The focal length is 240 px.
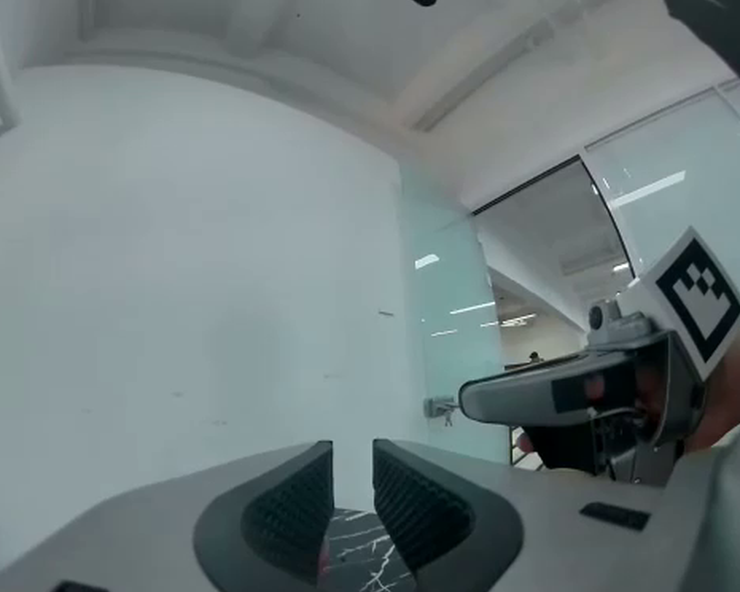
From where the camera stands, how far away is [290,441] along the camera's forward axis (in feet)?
2.162

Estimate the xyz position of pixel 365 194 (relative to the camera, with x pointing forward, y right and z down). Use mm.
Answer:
(1233, -21, -531)

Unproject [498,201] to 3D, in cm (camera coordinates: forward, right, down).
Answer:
(168.4, 96.8, -72.8)

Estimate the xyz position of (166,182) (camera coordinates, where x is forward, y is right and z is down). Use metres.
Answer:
(0.657, -0.703, -0.428)

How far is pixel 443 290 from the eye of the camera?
1279 mm

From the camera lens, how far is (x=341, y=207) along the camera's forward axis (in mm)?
1104

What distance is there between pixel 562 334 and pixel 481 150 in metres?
5.982

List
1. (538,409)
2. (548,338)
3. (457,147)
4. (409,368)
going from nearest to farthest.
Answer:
(538,409), (409,368), (457,147), (548,338)

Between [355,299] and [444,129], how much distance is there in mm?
2332

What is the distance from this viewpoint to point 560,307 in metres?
4.076

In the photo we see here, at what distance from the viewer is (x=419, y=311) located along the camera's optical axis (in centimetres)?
115.5

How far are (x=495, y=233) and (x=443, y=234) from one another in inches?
68.89

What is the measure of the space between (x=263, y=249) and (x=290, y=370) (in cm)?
44.0

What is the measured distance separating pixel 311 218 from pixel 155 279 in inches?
24.69

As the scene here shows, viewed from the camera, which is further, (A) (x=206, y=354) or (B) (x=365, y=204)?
(B) (x=365, y=204)

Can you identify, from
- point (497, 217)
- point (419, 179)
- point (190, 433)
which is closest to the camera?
point (190, 433)

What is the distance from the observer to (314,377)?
784 mm

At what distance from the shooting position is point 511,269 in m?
2.767

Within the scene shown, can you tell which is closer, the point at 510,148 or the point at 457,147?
the point at 510,148

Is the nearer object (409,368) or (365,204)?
(409,368)

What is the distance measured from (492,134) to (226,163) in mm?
2328

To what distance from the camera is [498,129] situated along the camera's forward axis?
6.395ft

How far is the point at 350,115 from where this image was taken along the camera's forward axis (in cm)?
180.5
